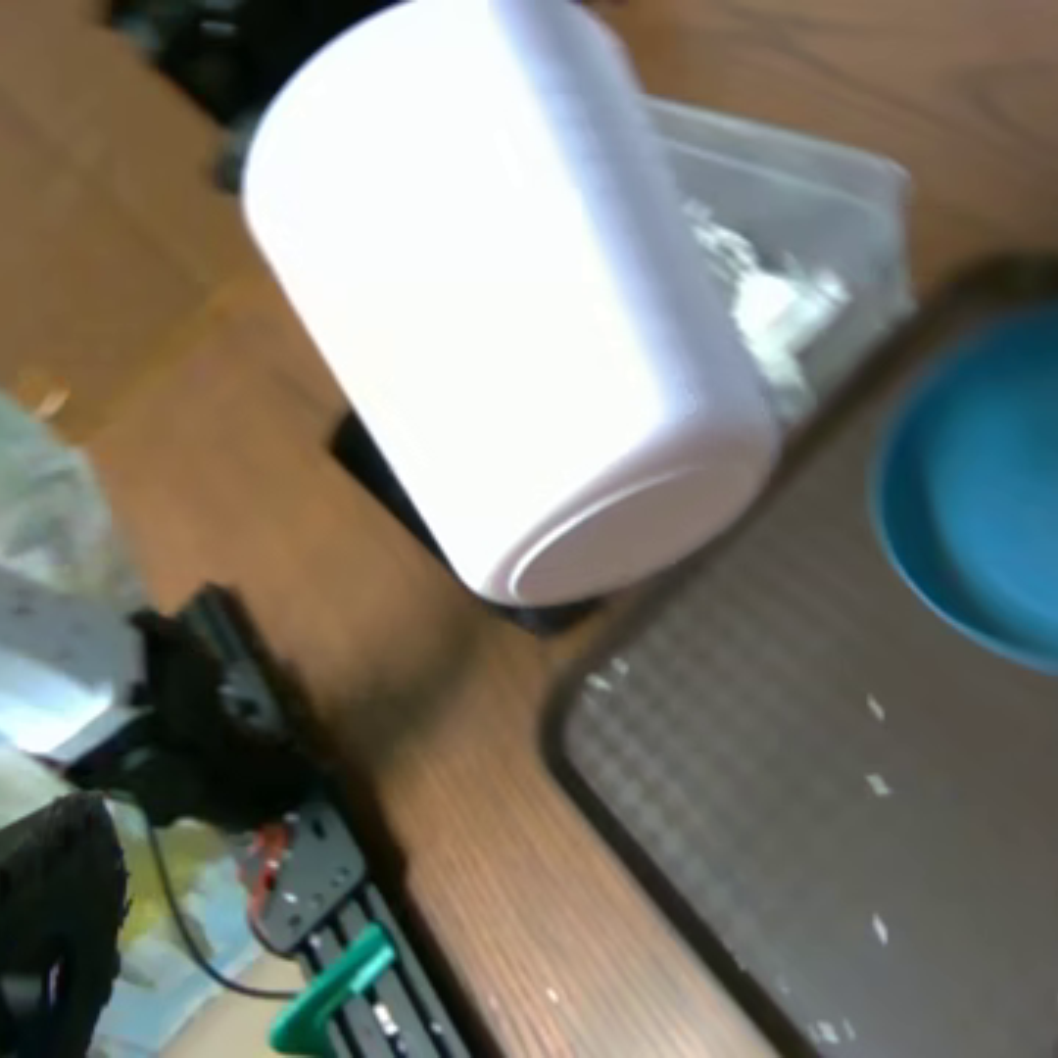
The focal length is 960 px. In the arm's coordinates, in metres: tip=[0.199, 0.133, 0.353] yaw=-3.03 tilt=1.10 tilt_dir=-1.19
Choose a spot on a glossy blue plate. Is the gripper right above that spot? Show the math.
Glossy blue plate: at (983, 509)
Spot straight below the gripper: below the image
Error right in the image ≈ 0.050 m
Error up in the image ≈ 0.258 m
Image right, in the arm's axes = (cos(yaw), sin(yaw)) = (cos(-3.03), sin(-3.03)) = (-0.994, -0.111)
Image up, in the arm's axes = (-sin(yaw), cos(yaw)) = (0.111, -0.994)
Move = error right * image right + error up * image up = 0.050 * (-0.994, -0.111) + 0.258 * (0.111, -0.994) = (-0.021, -0.262) m
Goal = tip + move = (0.199, 0.133) + (-0.021, -0.262) = (0.178, -0.129) m
Length of the move = sqrt((-0.021)^2 + (-0.262)^2) = 0.263 m
Lined up (within 0.02 m)? 0.263 >= 0.02, so no
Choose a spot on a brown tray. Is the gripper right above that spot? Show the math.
Brown tray: at (833, 833)
Spot straight below the gripper: below the image
Error right in the image ≈ -0.049 m
Error up in the image ≈ 0.108 m
Image right, in the arm's axes = (cos(yaw), sin(yaw)) = (cos(-3.03), sin(-3.03)) = (-0.994, -0.111)
Image up, in the arm's axes = (-sin(yaw), cos(yaw)) = (0.111, -0.994)
Move = error right * image right + error up * image up = -0.049 * (-0.994, -0.111) + 0.108 * (0.111, -0.994) = (0.061, -0.102) m
Goal = tip + move = (0.199, 0.133) + (0.061, -0.102) = (0.260, 0.031) m
Length of the move = sqrt(0.061^2 + (-0.102)^2) = 0.119 m
Lined up (within 0.02 m)? 0.119 >= 0.02, so no
